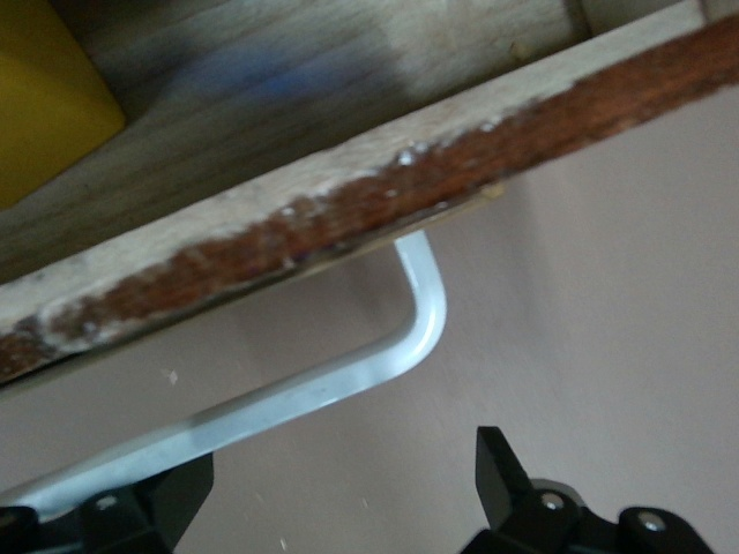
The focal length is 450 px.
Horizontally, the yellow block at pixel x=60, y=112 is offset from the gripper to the left.
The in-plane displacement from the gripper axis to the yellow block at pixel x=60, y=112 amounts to 0.106 metres left and 0.125 metres up.
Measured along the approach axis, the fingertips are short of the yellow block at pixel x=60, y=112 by 0.011 metres.
